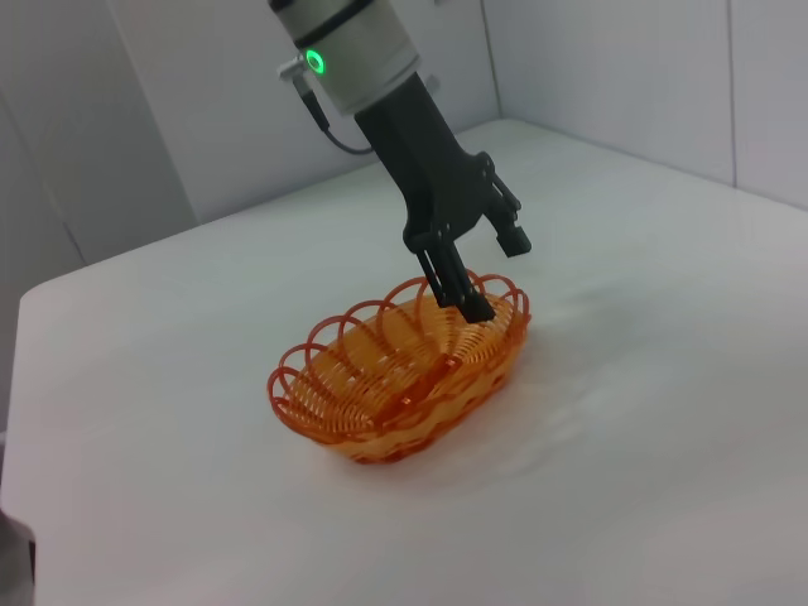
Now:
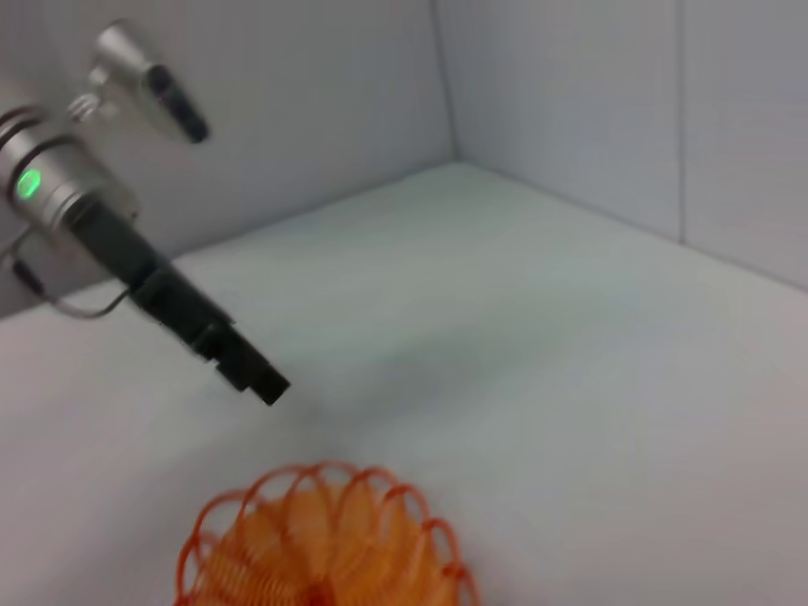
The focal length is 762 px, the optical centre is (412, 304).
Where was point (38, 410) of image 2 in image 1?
[111, 352]
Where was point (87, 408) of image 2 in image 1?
[157, 348]
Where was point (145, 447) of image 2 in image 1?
[216, 381]
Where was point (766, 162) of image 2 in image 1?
out of view
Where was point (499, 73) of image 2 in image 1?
[547, 23]
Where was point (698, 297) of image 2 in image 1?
[752, 234]
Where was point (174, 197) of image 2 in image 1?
[228, 154]
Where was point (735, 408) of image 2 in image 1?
[791, 334]
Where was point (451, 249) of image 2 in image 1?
hidden
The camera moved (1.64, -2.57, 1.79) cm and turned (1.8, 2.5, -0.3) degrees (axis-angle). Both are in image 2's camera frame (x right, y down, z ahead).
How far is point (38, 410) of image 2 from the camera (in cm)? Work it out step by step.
Same point in image 1: (111, 352)
Lens distortion: small
Corrected for the turn = (111, 352) rotated by (-1.8, -2.5, 0.3) degrees = (71, 376)
Shift in y = 376 − 410 = -34 px
Pixels from centre = 376 − 304 = 72 px
Depth = (focal length × move down − pixels from centre × move ahead) ÷ shift = (762 × (-2.57) − 72 × 1.79) ÷ (-34) = (-1958.34 − 128.88) ÷ (-34) = -2087.22 ÷ (-34) = 61.4 cm
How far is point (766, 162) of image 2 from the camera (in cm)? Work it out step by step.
Same point in image 1: out of view, so can't triangulate
Depth by eye ≈ 52.1 cm
